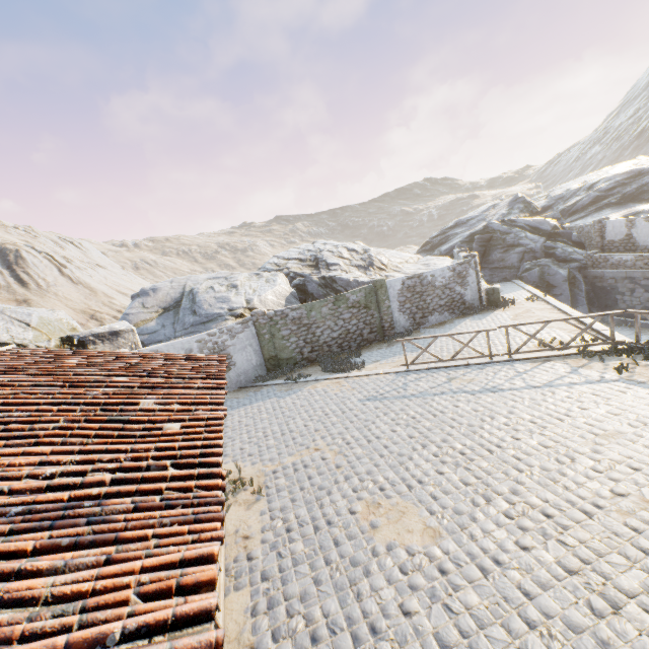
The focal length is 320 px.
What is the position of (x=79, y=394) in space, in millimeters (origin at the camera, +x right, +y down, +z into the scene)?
(-3431, 988, 4547)

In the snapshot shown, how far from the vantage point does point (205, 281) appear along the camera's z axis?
20.8 m

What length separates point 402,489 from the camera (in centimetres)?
654

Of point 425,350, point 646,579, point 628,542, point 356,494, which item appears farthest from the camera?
point 425,350

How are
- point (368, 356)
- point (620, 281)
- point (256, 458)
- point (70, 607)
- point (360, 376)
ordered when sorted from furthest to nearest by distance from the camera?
point (620, 281), point (368, 356), point (360, 376), point (256, 458), point (70, 607)

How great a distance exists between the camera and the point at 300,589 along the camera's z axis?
16.4ft

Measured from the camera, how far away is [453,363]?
11.9 metres

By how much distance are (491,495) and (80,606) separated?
245 inches

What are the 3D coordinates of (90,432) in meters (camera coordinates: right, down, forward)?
(-2.50, 1.15, 3.46)

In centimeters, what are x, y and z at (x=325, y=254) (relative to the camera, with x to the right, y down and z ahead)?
(4, -560, 2578)

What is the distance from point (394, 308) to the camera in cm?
1719

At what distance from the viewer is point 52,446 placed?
10.3ft

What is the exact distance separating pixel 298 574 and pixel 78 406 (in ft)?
13.8

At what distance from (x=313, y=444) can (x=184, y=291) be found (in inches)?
563

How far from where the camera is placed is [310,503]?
22.1ft

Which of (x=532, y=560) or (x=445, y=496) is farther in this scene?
(x=445, y=496)

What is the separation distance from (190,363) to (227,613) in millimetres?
4201

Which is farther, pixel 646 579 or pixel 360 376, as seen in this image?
pixel 360 376

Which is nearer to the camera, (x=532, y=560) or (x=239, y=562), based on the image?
(x=532, y=560)

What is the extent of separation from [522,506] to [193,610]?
578 centimetres

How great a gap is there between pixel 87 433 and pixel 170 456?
1050 mm

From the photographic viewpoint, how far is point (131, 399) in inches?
180

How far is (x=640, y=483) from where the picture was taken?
213 inches
